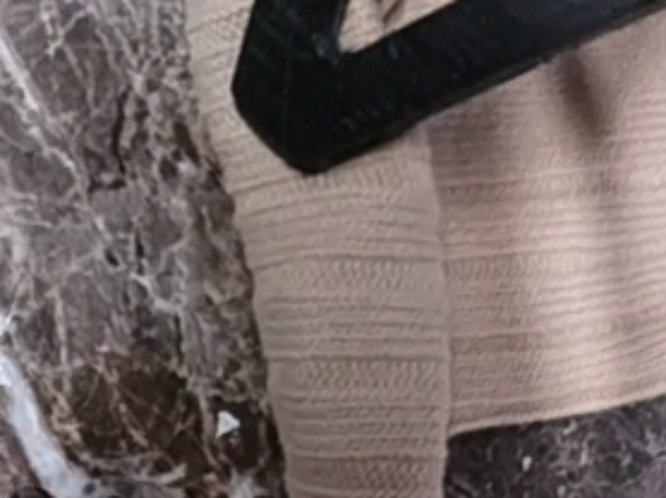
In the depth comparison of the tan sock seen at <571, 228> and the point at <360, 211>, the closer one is the point at <360, 211>.
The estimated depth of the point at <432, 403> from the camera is 4.1 inches.
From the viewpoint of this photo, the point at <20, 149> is 4.4 inches away.
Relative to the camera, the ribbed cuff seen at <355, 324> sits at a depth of 4.1 inches.
